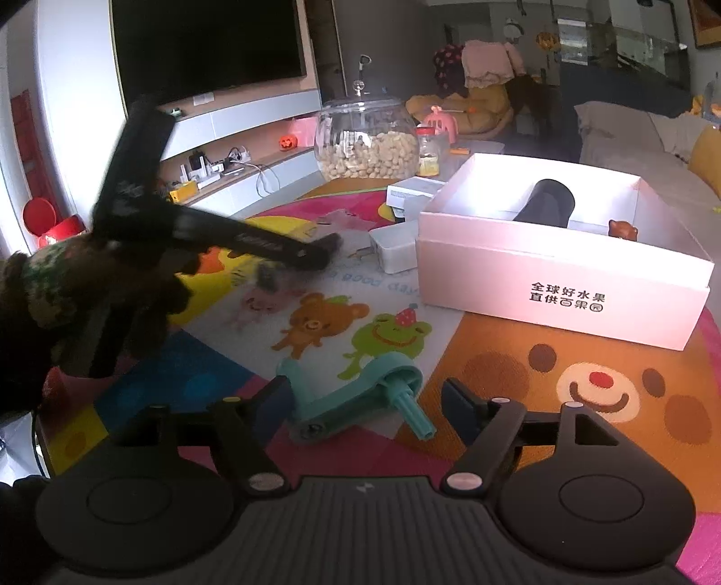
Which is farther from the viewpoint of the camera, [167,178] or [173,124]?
[167,178]

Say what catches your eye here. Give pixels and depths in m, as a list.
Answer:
- television (203, 45): 1.544 m

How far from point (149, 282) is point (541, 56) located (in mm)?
4879

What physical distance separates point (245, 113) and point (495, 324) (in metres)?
2.442

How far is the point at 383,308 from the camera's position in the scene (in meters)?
0.239

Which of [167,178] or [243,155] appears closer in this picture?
[167,178]

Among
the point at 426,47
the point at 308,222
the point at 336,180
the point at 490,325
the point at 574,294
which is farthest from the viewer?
the point at 426,47

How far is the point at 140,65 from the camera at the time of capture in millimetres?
1259

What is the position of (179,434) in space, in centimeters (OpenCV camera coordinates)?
(-4.8, 3.4, 7.3)

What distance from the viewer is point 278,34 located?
6.483 ft

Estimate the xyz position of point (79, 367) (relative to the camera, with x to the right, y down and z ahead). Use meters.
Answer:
(-0.191, 0.043, 0.161)

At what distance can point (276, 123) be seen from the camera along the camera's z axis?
2491 mm

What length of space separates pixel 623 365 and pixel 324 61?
3.317 m

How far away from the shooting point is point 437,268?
21.3 centimetres

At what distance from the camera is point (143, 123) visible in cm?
14.3

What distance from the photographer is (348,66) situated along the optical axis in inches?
111.33

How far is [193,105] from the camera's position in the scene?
1747mm

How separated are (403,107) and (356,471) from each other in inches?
33.68
